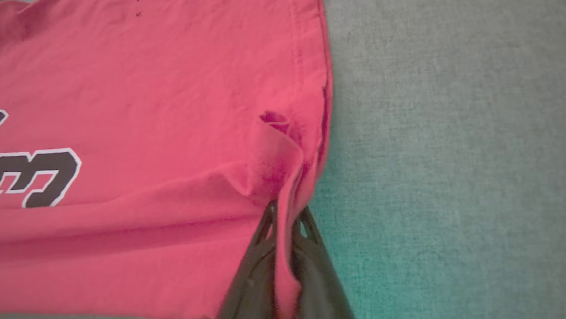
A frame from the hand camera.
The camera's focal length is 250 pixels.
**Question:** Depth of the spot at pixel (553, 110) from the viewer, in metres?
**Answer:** Looks like 0.119 metres.

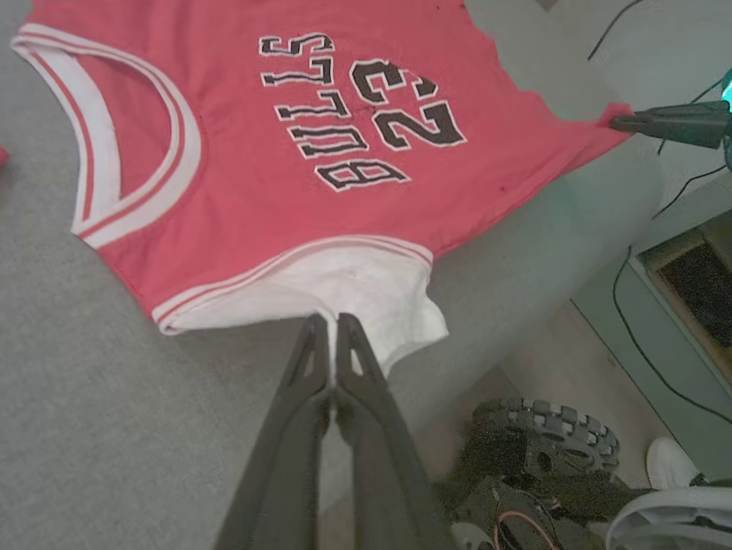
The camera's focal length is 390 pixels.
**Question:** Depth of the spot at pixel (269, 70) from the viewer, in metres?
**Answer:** Looks like 0.289 metres.

